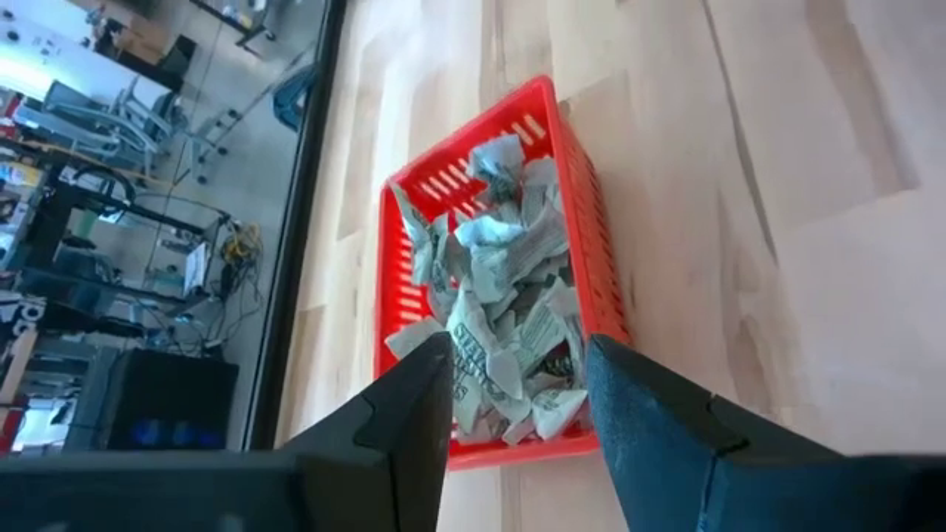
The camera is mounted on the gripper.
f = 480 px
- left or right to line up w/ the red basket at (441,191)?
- left
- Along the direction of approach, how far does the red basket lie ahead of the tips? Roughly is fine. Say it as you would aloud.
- sixteen centimetres
